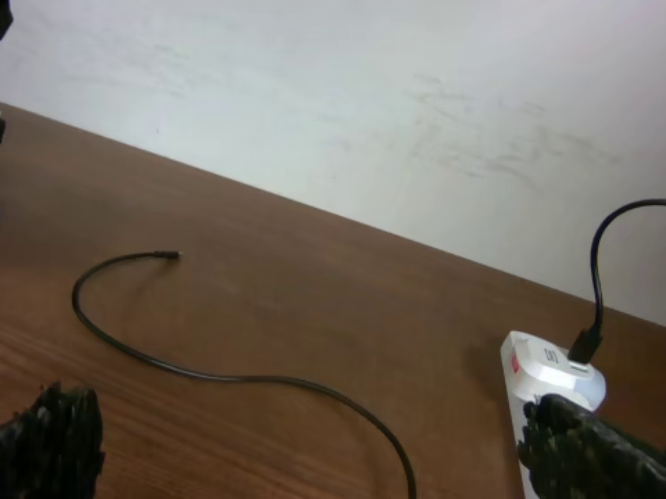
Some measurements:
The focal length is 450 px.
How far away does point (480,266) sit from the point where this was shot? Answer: It's about 630 mm away.
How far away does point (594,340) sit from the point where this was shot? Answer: It's about 356 mm away.
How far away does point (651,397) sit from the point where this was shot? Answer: It's about 465 mm away.
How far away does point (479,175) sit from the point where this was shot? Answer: It's about 584 mm away.
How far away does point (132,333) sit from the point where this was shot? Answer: It's about 339 mm away.
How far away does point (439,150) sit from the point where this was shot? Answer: It's about 581 mm away.
